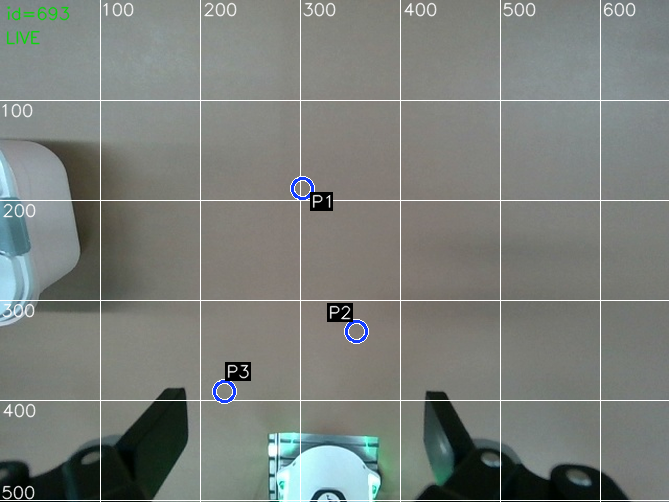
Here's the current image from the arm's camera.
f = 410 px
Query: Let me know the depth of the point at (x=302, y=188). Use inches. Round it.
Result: Looks like 23 in.
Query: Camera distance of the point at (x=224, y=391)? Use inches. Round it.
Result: Approximately 27 in.
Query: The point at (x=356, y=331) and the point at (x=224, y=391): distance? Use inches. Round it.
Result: 10 in
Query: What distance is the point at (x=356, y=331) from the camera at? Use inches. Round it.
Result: About 26 in.
